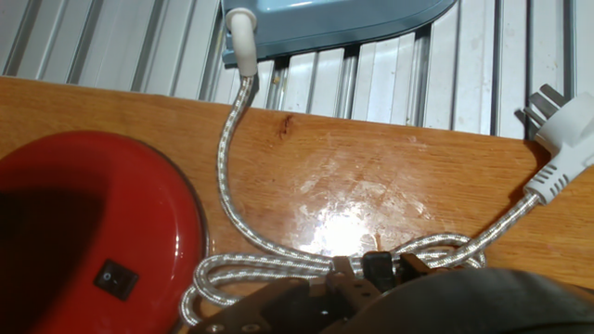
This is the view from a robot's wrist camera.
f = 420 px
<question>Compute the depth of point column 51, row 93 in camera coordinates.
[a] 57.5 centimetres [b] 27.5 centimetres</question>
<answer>b</answer>
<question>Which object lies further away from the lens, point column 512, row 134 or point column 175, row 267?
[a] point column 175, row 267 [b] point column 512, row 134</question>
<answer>b</answer>
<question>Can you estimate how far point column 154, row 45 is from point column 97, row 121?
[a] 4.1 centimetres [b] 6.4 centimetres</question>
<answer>b</answer>
